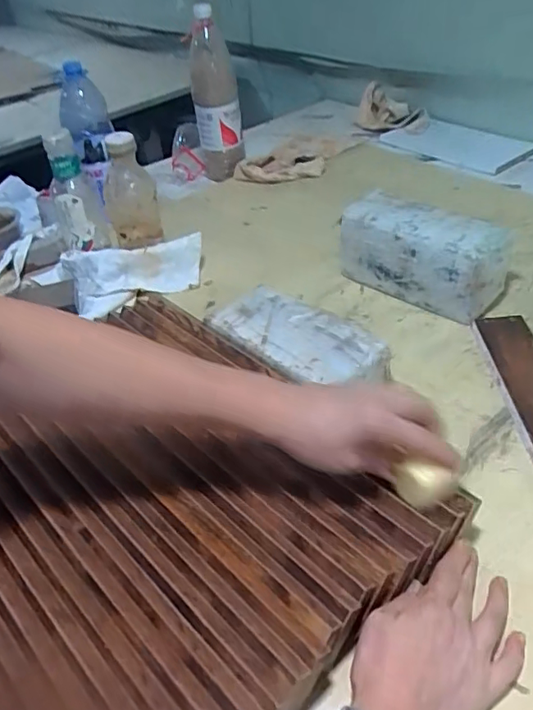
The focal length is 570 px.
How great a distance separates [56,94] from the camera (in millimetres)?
1698

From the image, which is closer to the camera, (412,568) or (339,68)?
(412,568)

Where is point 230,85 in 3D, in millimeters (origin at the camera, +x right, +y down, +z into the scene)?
(-71, -525, 1106)

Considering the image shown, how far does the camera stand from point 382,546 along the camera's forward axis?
0.44 meters

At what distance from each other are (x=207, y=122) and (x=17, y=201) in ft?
1.49

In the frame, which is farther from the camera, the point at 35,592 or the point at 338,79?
the point at 338,79

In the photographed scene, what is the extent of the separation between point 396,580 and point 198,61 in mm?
1058

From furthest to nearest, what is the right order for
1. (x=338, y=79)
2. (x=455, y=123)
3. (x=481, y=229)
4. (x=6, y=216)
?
(x=338, y=79) > (x=455, y=123) > (x=6, y=216) > (x=481, y=229)

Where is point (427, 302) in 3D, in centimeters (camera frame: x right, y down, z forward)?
(21.2, -7.0, 74.6)

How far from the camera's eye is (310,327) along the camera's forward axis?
0.64 m

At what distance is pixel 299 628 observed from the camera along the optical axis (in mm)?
397

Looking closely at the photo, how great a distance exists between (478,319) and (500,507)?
269 mm

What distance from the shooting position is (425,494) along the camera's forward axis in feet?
1.47

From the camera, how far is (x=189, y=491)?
0.49 m

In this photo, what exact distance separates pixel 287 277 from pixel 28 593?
1.917ft

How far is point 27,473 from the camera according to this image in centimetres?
52.0

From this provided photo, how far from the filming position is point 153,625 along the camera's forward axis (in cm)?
40.6

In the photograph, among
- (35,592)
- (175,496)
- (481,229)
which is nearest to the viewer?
(35,592)

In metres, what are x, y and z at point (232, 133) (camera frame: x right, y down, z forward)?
(-0.068, -0.440, 1.126)

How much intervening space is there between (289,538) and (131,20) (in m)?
2.30

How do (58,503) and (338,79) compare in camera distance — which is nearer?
(58,503)

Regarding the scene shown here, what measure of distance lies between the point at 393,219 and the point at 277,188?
0.39 meters

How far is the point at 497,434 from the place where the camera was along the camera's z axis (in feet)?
1.90
